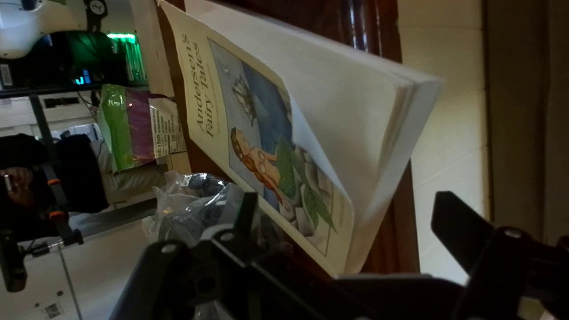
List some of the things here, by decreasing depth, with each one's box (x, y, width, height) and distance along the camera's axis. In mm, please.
1. green and purple package: [97, 84, 88, 88], 464 mm
2. clear plastic bag: [142, 171, 150, 149], 262 mm

